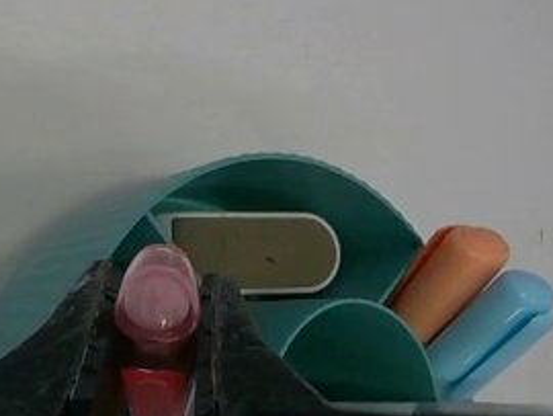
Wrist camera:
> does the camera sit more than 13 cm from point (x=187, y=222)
yes
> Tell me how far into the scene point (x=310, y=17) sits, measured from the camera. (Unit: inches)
About 15.0 in.
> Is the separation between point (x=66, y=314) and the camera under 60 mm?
no
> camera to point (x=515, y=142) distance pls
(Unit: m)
Point (x=515, y=142) sits about 0.466 m away.
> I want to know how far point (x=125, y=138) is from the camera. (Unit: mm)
Close to 312 mm.
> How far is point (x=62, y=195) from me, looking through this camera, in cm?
Roughly 29.2 cm.
